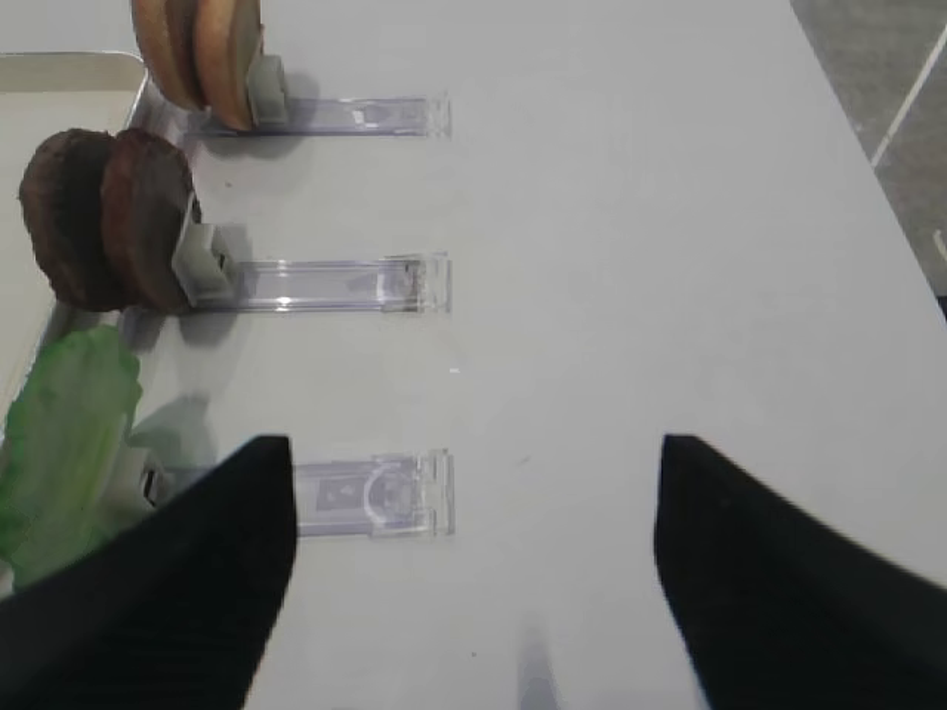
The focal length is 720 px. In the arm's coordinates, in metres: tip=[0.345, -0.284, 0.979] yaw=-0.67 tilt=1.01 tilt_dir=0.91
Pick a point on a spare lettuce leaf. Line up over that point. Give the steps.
Spare lettuce leaf: at (67, 445)
Going straight down, the gripper lands at: (478, 699)
Error right in the image ≈ -0.150 m
Error up in the image ≈ 0.072 m
Image right, in the arm's axes = (cos(yaw), sin(yaw)) = (cos(-0.67), sin(-0.67)) = (0.784, -0.621)
Image up, in the arm's axes = (-sin(yaw), cos(yaw)) = (0.621, 0.784)
Move = error right × image right + error up × image up = -0.150 × (0.784, -0.621) + 0.072 × (0.621, 0.784) = (-0.073, 0.150) m
Target = tip + move = (0.345, -0.284) + (-0.073, 0.150) = (0.272, -0.134) m
Distance to move = √((-0.073)² + 0.150²) = 0.167 m
Lined up already (within 0.02 m)? 0.167 ≥ 0.02, so no
